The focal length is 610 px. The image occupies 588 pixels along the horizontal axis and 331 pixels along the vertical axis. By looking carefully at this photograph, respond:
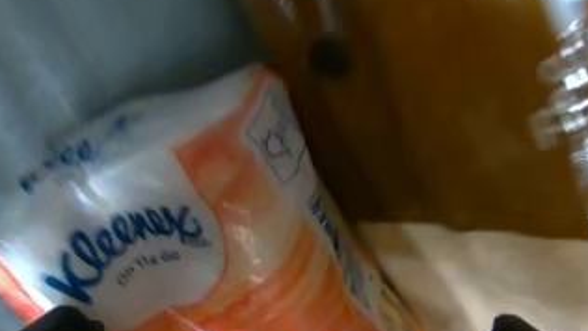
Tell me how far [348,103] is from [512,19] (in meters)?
0.027

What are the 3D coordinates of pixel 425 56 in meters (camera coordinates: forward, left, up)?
(0.080, -0.017, 0.015)

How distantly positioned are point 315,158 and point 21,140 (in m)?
0.057

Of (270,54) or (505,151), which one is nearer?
(505,151)

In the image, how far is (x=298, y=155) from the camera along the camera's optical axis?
3.64 inches

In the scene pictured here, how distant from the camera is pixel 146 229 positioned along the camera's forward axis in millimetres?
85

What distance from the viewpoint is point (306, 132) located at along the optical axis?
9.9cm

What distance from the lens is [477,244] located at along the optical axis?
97 millimetres

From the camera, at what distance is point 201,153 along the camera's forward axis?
8.3 centimetres

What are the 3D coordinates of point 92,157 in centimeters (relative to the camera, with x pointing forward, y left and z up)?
(8.8, 2.9, 0.1)

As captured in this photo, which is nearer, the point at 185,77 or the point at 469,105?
the point at 469,105

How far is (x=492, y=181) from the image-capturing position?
8.7cm

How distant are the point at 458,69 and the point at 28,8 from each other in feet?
0.240

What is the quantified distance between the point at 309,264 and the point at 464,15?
0.134 feet

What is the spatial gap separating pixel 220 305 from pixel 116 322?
0.63 inches

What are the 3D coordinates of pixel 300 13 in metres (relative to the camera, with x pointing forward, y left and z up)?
(0.087, -0.001, 0.022)

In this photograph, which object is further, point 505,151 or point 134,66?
point 134,66

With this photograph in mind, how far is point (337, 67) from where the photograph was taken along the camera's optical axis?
0.289 feet

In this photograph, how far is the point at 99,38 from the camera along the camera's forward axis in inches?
4.13

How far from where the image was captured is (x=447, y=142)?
86mm
